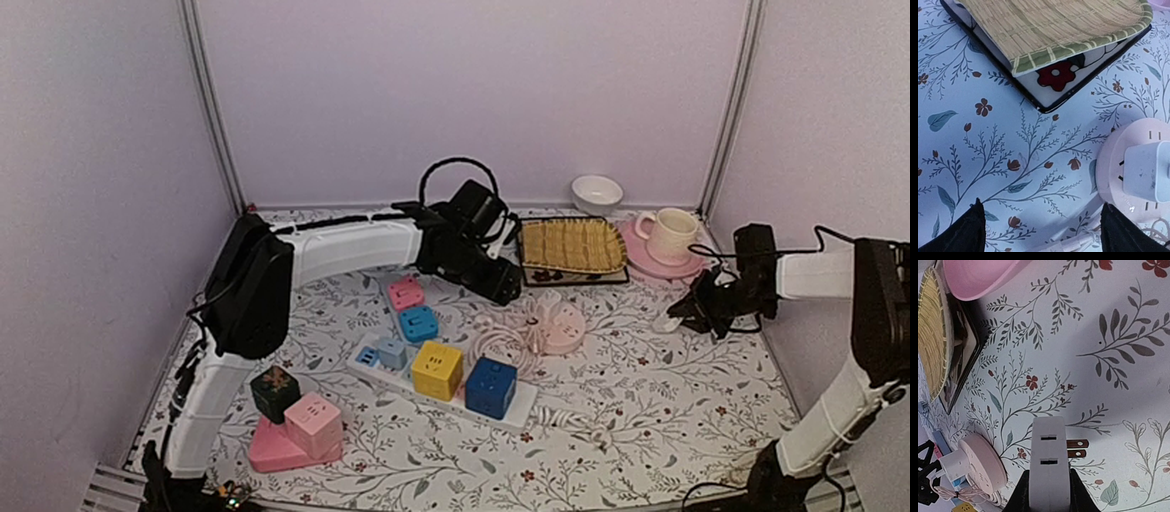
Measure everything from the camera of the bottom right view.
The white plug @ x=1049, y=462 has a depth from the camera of seven centimetres.
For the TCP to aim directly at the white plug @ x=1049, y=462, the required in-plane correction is zero centimetres to the left and three centimetres up.
